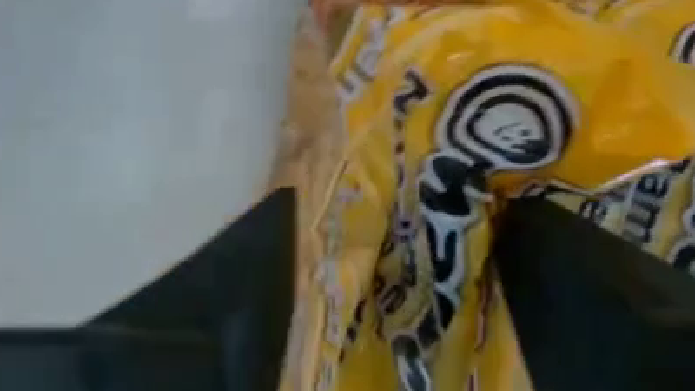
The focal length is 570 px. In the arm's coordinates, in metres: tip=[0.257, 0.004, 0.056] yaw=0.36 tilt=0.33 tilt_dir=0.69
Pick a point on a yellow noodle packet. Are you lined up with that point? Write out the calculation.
Yellow noodle packet: pixel (542, 174)
Where the gripper would land: (390, 222)
Error right in the image ≈ 0.015 m
Error up in the image ≈ 0.016 m
Image right, in the arm's axes = (cos(yaw), sin(yaw)) = (cos(0.36), sin(0.36)) = (0.936, 0.352)
Image up, in the arm's axes = (-sin(yaw), cos(yaw)) = (-0.352, 0.936)
Move = error right × image right + error up × image up = 0.015 × (0.936, 0.352) + 0.016 × (-0.352, 0.936) = (0.008, 0.020) m
Target = tip + move = (0.257, 0.004) + (0.008, 0.020) = (0.265, 0.024) m
Distance to move = √(0.008² + 0.020²) = 0.022 m
Lined up (within 0.02 m)? 0.022 ≥ 0.02, so no
